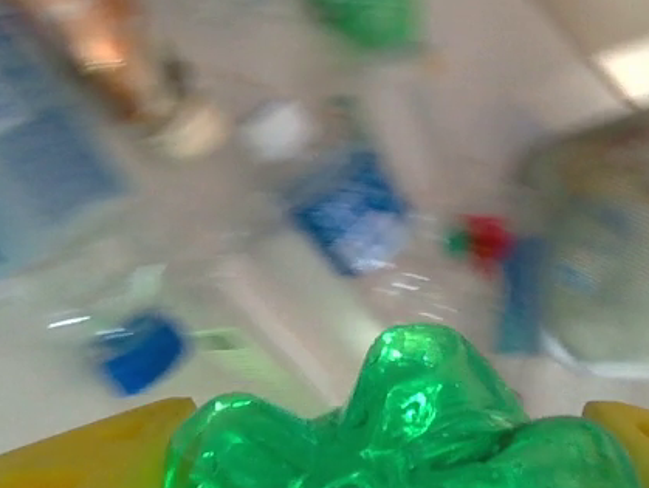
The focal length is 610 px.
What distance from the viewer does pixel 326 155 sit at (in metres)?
0.30

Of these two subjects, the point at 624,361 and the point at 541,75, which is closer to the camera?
the point at 624,361

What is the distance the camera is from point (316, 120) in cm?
35.2

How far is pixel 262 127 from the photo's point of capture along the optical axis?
288mm

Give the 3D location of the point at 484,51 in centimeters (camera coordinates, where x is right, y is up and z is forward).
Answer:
(13.9, 16.8, 51.3)

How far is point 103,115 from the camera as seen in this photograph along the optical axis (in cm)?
27.7

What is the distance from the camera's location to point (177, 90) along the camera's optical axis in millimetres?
265

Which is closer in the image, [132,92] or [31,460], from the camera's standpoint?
[31,460]

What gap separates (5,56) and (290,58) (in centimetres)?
18.1

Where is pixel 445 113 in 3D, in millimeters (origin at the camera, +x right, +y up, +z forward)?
(93, 100, 456)

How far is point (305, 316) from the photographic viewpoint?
0.31 meters

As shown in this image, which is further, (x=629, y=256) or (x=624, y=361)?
(x=624, y=361)

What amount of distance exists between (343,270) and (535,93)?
364 mm

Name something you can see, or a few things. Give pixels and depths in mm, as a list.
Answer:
- glowing crushed green plastic bottle [405, 487]: 67 mm

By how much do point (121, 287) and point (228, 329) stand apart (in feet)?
0.16

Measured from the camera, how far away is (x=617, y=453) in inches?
2.76

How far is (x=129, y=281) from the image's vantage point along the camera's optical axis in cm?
22.5

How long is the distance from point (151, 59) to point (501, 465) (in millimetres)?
232
